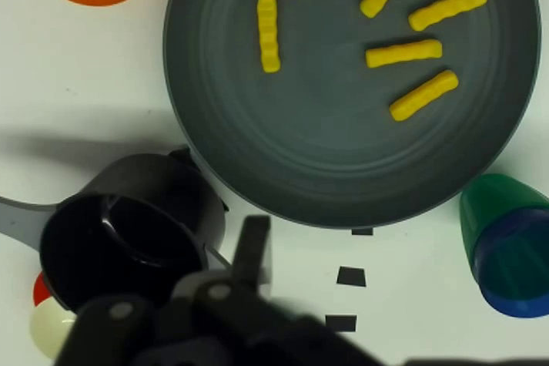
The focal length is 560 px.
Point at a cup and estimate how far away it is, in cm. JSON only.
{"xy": [519, 284], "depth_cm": 40.5}
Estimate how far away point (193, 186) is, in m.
0.413
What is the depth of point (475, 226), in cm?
38.9
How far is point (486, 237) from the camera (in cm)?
37.2
